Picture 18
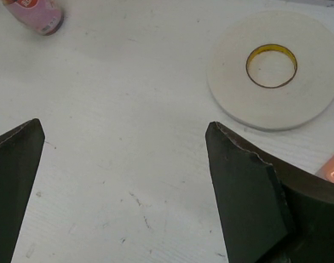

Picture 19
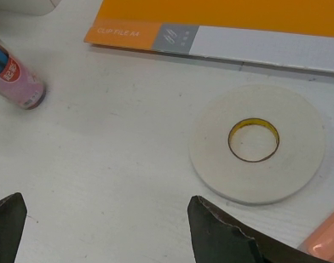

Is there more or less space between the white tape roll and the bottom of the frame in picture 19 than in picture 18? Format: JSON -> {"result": "less"}
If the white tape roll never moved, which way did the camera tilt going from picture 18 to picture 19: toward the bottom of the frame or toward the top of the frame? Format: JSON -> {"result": "toward the top of the frame"}
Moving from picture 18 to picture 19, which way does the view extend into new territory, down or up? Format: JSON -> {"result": "up"}
